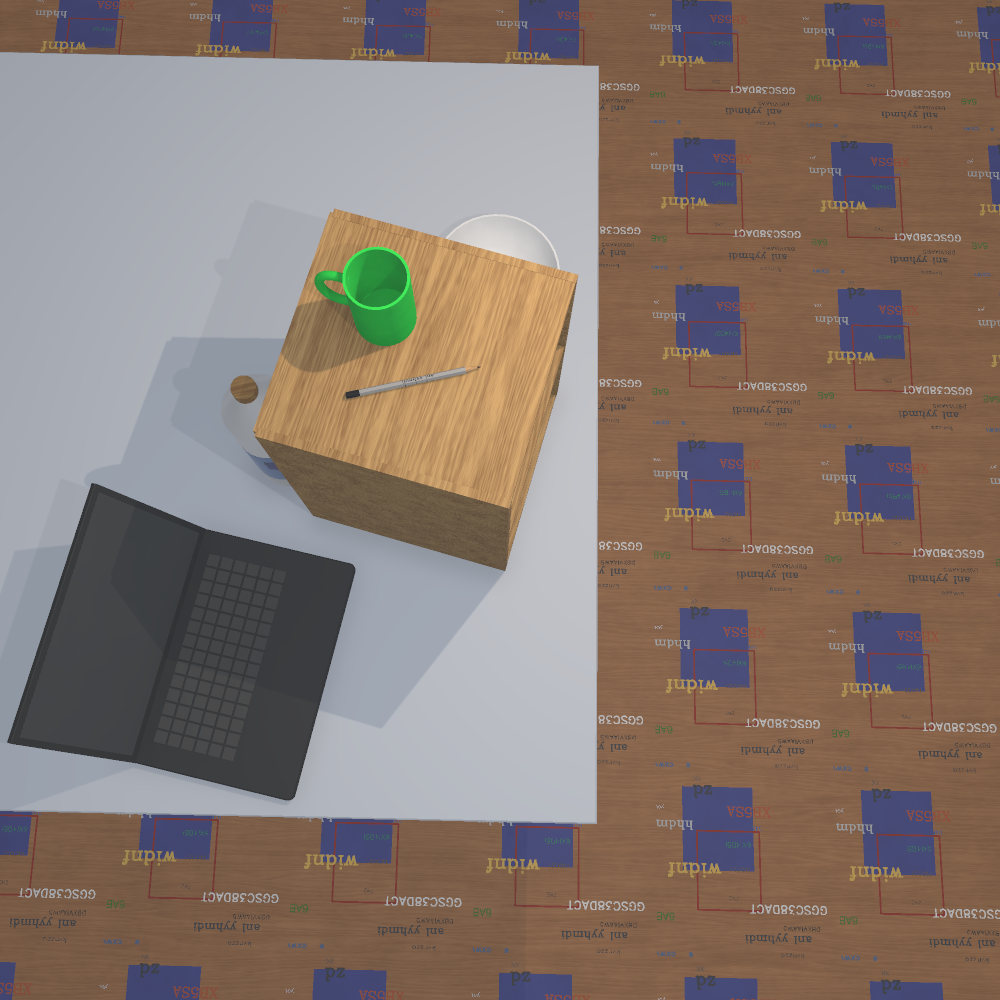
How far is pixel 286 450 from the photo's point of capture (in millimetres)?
1246

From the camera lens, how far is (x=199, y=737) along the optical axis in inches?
60.67

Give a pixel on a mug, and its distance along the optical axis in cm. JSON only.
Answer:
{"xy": [375, 288], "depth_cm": 125.1}

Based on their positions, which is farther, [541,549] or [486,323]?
[541,549]

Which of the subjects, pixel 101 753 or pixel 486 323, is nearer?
pixel 486 323

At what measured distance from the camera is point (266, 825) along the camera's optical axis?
215.9 cm

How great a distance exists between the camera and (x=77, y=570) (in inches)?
56.18

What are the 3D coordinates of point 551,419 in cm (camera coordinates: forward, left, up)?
(165.6, -7.4, 11.6)

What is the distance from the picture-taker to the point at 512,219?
167.1 cm

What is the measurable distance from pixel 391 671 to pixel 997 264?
5.377 feet

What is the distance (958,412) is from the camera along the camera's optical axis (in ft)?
7.70

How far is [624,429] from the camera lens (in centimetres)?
233.4

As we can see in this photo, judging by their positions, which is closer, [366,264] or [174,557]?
[366,264]

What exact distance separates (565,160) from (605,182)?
0.74m

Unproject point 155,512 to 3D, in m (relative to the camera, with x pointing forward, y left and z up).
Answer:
(1.526, 0.458, -0.017)

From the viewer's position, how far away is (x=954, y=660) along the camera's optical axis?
223.5 centimetres

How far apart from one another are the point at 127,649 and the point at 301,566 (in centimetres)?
25.3

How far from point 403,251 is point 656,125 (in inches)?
55.20
